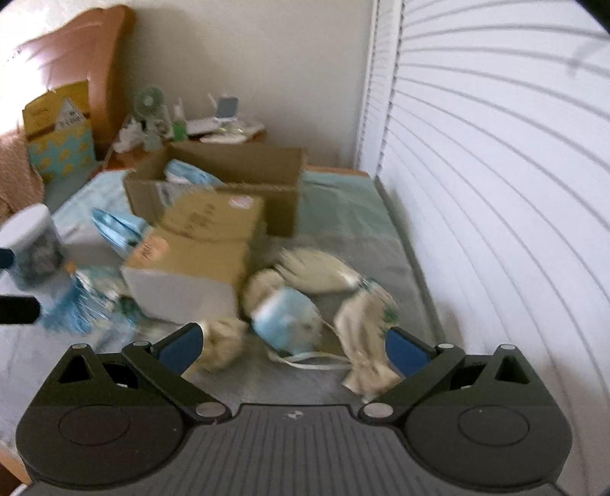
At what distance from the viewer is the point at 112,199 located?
398mm

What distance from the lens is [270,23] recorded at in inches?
27.20

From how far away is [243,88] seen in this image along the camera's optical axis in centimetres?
84.6

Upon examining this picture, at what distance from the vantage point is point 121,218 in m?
0.27

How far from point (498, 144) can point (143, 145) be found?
96.9 cm

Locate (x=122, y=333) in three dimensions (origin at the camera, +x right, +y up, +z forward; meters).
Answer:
(-0.152, -0.063, 0.212)

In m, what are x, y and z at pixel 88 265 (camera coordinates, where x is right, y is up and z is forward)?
(-0.251, -0.004, 0.278)

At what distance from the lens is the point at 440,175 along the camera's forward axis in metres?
0.26

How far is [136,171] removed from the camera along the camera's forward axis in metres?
0.32

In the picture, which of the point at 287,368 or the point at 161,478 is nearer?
the point at 161,478

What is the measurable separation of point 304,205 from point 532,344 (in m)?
0.32

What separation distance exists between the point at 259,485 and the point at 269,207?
0.920 feet

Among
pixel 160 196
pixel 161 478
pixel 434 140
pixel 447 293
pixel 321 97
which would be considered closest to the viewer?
pixel 161 478

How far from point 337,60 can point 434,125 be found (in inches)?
28.27

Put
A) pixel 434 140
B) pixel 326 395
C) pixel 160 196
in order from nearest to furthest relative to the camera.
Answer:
pixel 326 395, pixel 434 140, pixel 160 196

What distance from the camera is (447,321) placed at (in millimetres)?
234

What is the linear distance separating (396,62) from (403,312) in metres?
0.42

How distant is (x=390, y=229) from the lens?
1.136 ft

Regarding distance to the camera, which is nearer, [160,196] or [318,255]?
[318,255]

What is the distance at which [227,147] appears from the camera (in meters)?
0.39

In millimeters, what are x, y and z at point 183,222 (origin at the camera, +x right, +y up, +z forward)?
(-100, 36, 239)

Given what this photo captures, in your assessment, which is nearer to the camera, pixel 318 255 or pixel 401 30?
pixel 318 255

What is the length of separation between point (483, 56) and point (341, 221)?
0.841 feet
